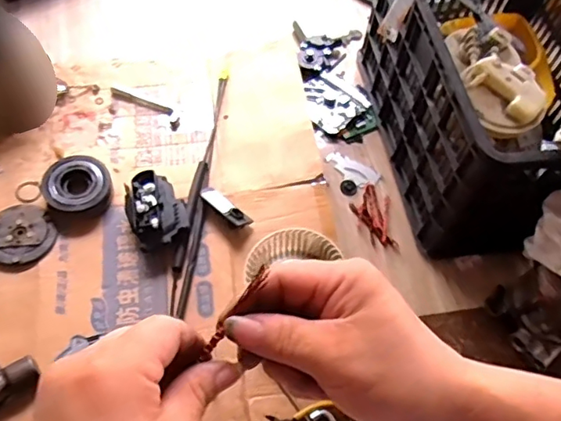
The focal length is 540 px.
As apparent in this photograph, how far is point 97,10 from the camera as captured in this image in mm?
1157

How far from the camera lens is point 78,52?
109.4cm

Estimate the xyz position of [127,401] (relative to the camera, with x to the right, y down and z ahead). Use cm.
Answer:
(-6.3, 7.9, 22.2)

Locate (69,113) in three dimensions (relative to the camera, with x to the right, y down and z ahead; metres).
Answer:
(-0.385, -0.177, 0.983)

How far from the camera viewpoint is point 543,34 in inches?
39.72

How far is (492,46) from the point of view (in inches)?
31.37

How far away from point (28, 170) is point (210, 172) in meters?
0.306

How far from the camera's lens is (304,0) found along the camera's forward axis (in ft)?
3.942

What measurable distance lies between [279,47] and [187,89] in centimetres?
19.5

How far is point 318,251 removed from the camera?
0.792 m

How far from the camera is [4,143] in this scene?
93.7 centimetres

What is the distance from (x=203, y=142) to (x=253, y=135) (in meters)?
0.090

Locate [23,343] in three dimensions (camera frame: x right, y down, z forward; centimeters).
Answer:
(-35.6, 18.4, 74.6)

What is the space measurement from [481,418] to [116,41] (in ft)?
3.512

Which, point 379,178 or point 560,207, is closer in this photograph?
point 560,207

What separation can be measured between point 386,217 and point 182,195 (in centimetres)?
34.6

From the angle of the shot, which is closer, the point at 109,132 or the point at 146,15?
the point at 109,132

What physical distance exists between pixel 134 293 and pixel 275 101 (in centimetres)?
42.1

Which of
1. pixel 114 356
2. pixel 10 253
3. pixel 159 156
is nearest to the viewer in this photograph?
pixel 114 356

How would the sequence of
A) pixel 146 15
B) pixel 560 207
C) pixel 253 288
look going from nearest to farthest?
1. pixel 253 288
2. pixel 560 207
3. pixel 146 15

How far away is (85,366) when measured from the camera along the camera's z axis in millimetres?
228

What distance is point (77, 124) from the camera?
97.0 cm

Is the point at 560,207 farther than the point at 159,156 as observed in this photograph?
No
